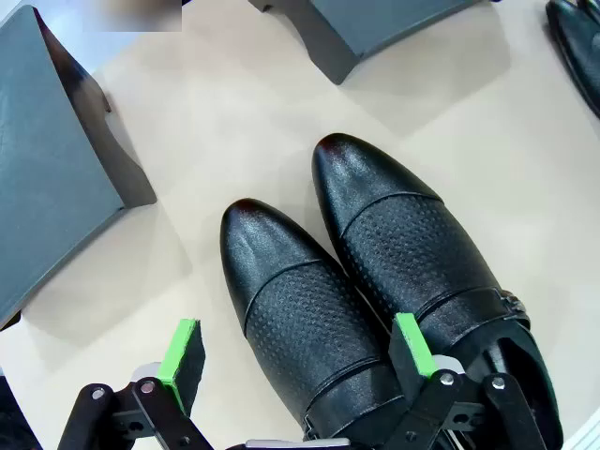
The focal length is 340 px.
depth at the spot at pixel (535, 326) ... 228 mm.
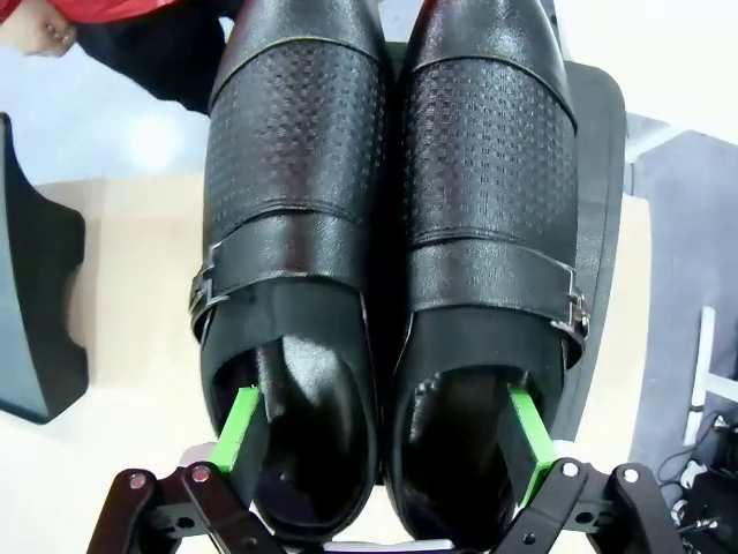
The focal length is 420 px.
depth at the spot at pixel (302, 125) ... 133 mm.
